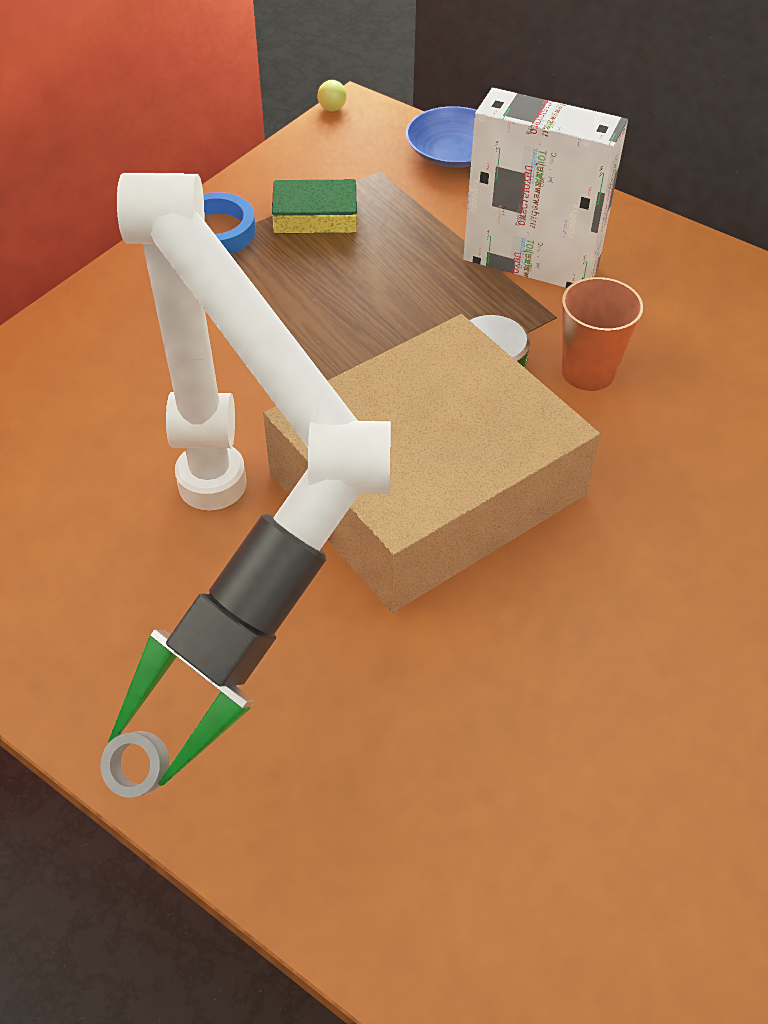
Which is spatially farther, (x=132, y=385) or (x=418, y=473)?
(x=132, y=385)

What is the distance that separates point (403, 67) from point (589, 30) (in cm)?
192.1

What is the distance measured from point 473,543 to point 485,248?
0.47 m

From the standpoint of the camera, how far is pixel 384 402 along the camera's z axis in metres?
1.11

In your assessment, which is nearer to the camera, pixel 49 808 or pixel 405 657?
pixel 405 657

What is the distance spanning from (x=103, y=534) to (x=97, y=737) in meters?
0.23

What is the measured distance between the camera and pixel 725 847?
3.034 feet

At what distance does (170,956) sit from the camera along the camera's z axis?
5.628ft

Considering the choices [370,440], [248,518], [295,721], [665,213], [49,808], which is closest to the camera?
[370,440]

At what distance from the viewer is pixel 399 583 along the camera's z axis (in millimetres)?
1037

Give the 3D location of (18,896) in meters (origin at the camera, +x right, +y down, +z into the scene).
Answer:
(-0.589, 0.620, 1.772)

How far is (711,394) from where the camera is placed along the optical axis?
49.66 inches

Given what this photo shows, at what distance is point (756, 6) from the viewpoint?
4.681 feet

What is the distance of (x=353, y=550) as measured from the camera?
3.529 feet

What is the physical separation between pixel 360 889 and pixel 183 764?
19.8 centimetres

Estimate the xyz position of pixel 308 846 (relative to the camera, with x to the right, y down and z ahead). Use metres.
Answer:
(-0.063, 0.281, 0.922)

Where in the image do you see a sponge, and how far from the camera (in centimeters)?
(314,206), 141.9 centimeters

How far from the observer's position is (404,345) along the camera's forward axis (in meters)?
1.17

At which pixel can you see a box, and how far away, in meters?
(447, 458), 1.068 meters
